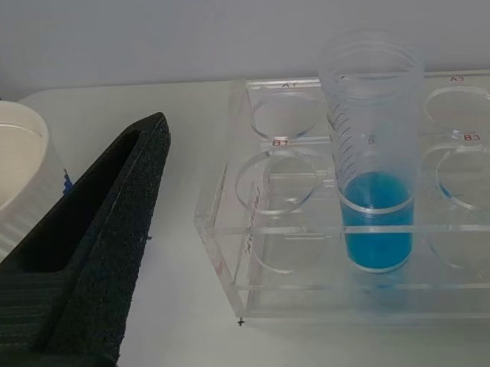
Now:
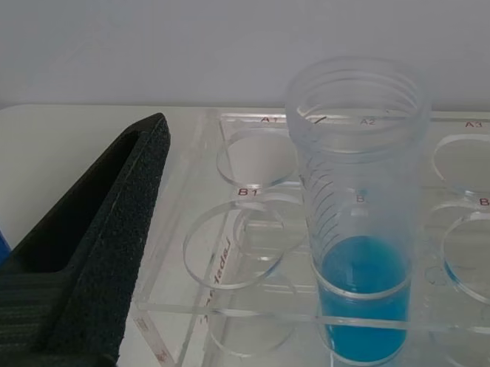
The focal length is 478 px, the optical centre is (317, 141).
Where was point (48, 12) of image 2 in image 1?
[78, 1]
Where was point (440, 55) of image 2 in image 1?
[425, 19]
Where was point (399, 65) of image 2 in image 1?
[390, 30]
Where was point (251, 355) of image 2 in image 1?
[290, 271]
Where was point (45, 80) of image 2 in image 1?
[74, 62]
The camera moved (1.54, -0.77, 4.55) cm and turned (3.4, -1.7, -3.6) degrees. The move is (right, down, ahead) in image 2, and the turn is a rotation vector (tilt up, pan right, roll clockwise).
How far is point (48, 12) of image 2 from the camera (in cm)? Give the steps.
Same point in image 1: (78, 1)
Lens distortion: small
Corrected for the turn = (78, 1) rotated by (-3.4, 1.7, 3.6) degrees = (107, 19)
Parallax in x = 107 − 48 = 59 px
Pixels from centre = 107 − 317 = -210 px
Depth = (focal length × move right − pixels from centre × move ahead) ÷ parallax = (478 × 1.54 − (-210) × 4.55) ÷ 59 = (736.12 − (-955.5)) ÷ 59 = 1691.62 ÷ 59 = 28.7 cm
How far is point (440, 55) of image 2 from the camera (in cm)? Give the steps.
Same point in image 1: (425, 19)
Lens distortion: small
Corrected for the turn = (425, 19) rotated by (-3.4, 1.7, 3.6) degrees = (445, 55)
Parallax in x = 445 − 440 = 5 px, too small to triangulate
Depth ≈ 27.5 cm
